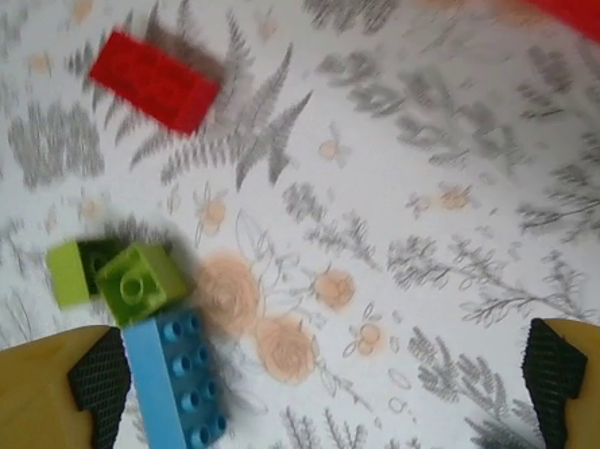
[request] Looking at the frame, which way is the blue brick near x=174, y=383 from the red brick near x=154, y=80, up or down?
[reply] down
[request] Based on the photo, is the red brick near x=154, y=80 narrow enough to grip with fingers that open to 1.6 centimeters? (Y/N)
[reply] N
